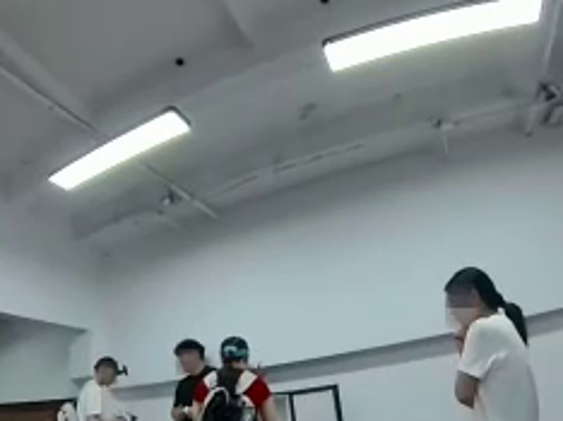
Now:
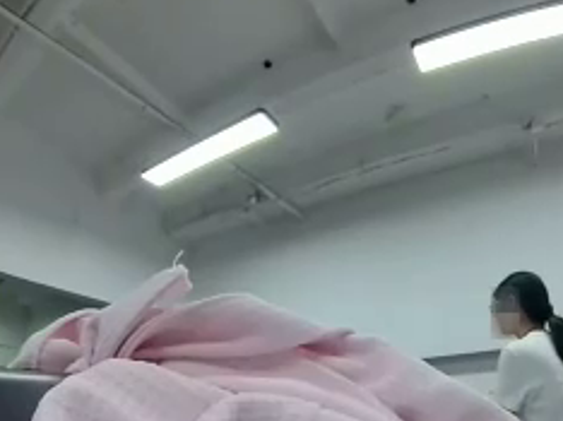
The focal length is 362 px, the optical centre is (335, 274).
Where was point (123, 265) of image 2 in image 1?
[35, 275]
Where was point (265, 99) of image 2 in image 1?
[177, 98]
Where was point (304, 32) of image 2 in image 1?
[217, 30]
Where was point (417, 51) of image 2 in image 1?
[329, 50]
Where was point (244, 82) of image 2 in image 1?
[154, 81]
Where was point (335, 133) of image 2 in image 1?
[250, 132]
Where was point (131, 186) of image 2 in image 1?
[38, 191]
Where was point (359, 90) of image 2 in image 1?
[273, 88]
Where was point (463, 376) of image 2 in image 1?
[394, 366]
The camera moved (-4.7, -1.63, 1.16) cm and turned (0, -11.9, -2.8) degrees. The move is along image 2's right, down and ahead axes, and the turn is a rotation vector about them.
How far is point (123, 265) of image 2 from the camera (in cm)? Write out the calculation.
Match in image 1: (35, 275)
Lens distortion: too large to triangulate
Depth by eye ≈ 342.8 cm
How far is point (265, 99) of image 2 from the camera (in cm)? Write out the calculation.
Match in image 1: (177, 98)
Lens distortion: too large to triangulate
Depth by eye ≈ 235.1 cm
